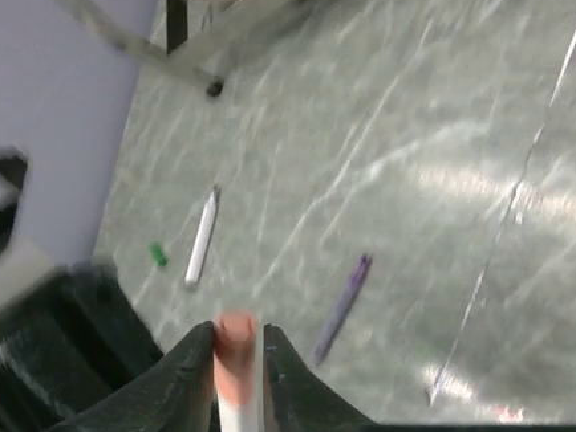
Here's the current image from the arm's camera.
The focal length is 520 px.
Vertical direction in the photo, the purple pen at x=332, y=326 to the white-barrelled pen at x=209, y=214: up.
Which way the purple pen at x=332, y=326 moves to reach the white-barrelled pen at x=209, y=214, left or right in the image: left.
